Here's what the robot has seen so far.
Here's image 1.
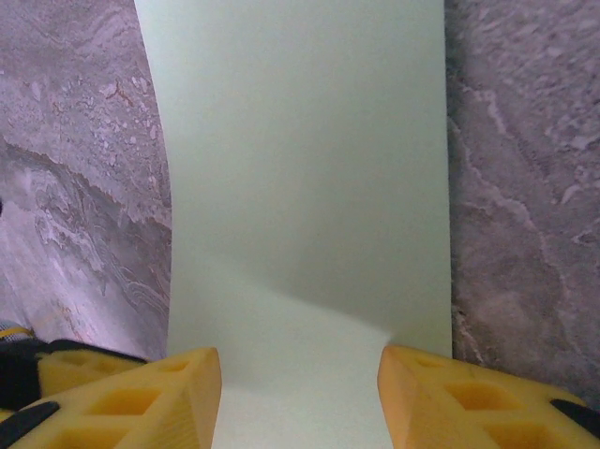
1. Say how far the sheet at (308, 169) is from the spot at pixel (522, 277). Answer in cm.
About 5.4 centimeters.
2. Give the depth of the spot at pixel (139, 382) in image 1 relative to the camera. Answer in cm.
About 7.2 centimeters.
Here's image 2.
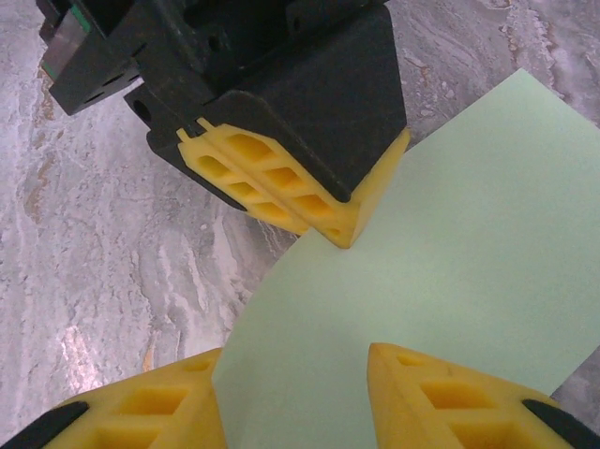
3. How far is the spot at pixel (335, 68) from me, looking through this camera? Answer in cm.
About 8.3 centimeters.
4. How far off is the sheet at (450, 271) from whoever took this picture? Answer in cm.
About 14.5 centimeters.
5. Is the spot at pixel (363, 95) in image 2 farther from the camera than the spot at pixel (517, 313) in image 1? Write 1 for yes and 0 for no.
1
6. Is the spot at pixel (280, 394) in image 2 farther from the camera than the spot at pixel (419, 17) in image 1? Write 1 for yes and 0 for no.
1
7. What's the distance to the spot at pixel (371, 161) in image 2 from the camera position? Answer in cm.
About 9.4 centimeters.
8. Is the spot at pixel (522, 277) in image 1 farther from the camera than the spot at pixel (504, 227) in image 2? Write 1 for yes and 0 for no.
0
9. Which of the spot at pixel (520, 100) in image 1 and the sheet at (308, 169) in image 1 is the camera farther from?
The sheet at (308, 169) in image 1.
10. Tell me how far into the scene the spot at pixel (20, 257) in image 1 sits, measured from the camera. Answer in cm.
About 30.6 centimeters.
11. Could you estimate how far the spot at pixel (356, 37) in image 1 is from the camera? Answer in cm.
About 7.9 centimeters.
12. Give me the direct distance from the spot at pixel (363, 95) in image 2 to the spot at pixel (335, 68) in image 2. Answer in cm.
About 1.2 centimeters.
